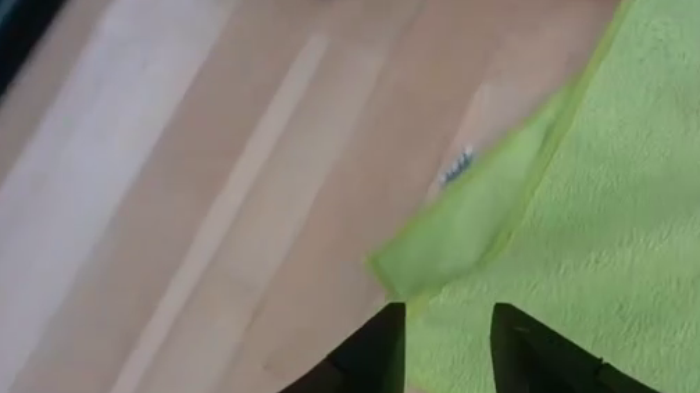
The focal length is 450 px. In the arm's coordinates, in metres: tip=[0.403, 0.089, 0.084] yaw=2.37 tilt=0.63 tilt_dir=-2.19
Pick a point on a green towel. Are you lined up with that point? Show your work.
Green towel: at (659, 232)
Where the gripper would land if it went straight down: (457, 348)
Gap right in the image ≈ 0.088 m
Gap up in the image ≈ 0.048 m
Image right, in the arm's axes = (cos(yaw), sin(yaw)) = (cos(2.37), sin(2.37)) = (-0.717, 0.697)
Image up, in the arm's axes = (-sin(yaw), cos(yaw)) = (-0.697, -0.717)
Move = gap right · image right + gap up · image up = 0.088 · (-0.717, 0.697) + 0.048 · (-0.697, -0.717) = (-0.097, 0.027) m
New position = tip + move = (0.403, 0.089) + (-0.097, 0.027) = (0.306, 0.116) m
Distance to move = √((-0.097)² + 0.027²) = 0.101 m
Lined up (within 0.02 m)? 0.101 ≥ 0.02, so no
